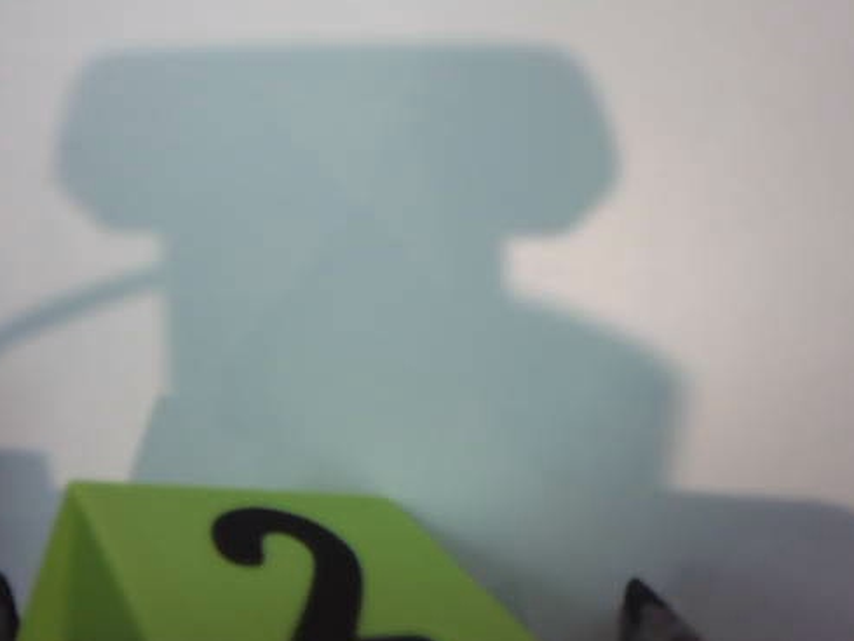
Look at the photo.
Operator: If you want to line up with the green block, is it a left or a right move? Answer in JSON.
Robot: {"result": "left"}
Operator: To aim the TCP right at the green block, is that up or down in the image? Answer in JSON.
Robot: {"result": "up"}
